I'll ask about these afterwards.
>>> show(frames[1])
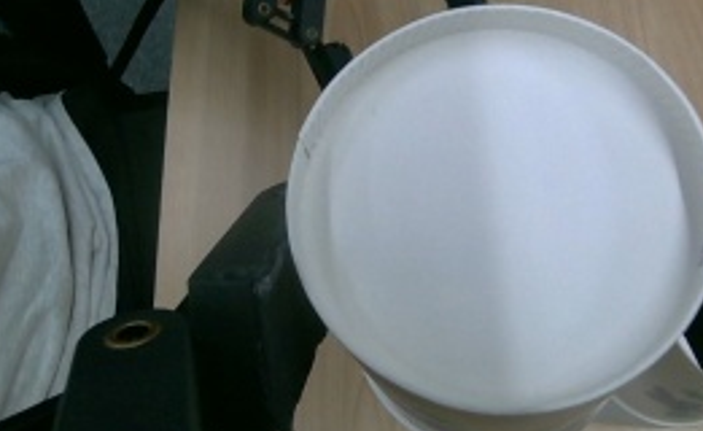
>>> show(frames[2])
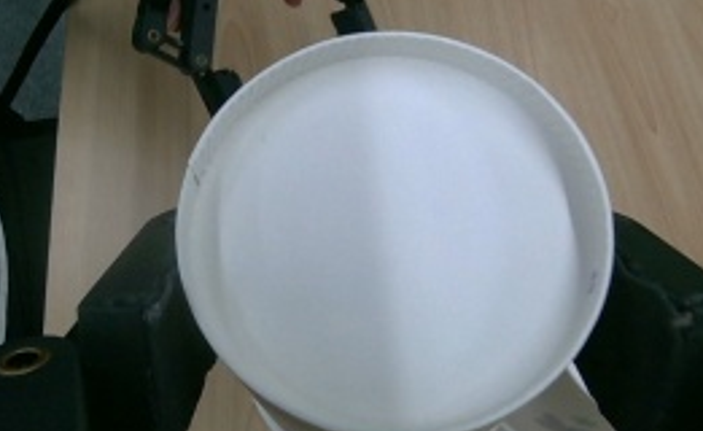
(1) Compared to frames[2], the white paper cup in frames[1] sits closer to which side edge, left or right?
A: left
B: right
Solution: B: right
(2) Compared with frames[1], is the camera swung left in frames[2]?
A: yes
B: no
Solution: B: no
